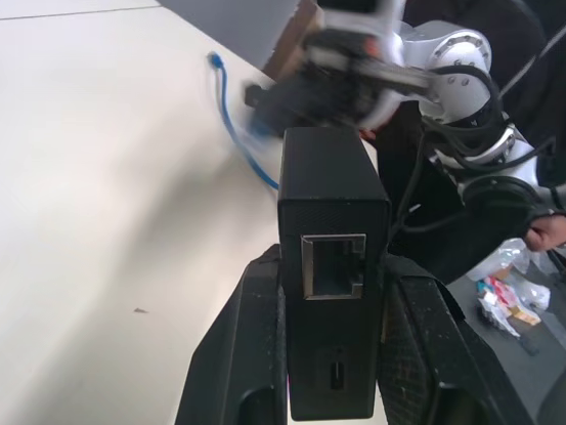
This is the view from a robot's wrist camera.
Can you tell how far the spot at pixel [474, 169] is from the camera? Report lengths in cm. 37.1
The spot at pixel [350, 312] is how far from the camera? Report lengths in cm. 7.8
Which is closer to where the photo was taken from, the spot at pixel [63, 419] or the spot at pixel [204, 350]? spot at pixel [204, 350]
